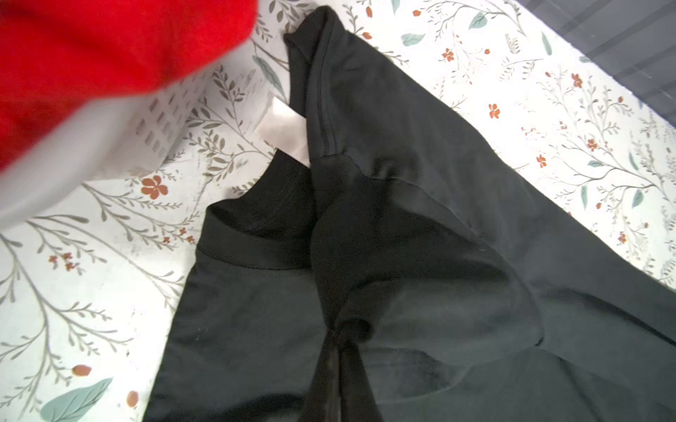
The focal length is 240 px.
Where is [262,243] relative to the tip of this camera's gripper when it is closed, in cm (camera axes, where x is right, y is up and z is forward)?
(-4.8, 3.1, 5.9)

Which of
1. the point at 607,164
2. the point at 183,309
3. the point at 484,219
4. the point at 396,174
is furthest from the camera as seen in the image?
the point at 607,164

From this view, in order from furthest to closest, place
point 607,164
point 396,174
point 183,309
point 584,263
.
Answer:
point 607,164
point 584,263
point 396,174
point 183,309

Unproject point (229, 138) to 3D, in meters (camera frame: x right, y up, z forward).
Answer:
(-0.077, 0.048, 0.169)

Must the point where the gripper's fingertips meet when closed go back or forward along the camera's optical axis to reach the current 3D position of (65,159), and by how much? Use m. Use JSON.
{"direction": "back", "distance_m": 0.038}

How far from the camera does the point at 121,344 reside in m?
0.139

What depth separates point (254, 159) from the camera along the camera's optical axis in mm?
172

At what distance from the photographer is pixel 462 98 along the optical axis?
0.234 m

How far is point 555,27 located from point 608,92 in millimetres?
103

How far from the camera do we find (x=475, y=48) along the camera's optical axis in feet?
0.811

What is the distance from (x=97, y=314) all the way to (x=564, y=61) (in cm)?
49.2

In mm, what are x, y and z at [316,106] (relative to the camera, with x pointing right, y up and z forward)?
(-16, 73, 178)

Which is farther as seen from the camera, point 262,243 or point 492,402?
point 492,402

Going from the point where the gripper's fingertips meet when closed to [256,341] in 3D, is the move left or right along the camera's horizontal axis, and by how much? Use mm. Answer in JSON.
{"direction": "left", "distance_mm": 52}

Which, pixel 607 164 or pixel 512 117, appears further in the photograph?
pixel 607 164

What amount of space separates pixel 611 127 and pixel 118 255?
1.680ft

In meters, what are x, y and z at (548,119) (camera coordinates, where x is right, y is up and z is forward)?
(0.235, 0.096, 0.265)

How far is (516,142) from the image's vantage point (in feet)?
0.811

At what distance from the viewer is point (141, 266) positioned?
0.146m

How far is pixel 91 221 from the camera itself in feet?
0.466

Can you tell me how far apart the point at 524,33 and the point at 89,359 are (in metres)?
0.466

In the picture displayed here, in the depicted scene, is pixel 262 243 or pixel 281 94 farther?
pixel 281 94

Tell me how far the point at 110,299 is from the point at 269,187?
0.363 feet

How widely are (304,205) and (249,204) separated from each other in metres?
0.036

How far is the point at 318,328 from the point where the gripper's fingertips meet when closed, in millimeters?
78

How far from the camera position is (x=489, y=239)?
7.85 inches

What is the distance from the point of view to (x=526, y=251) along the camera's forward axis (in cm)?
21.8
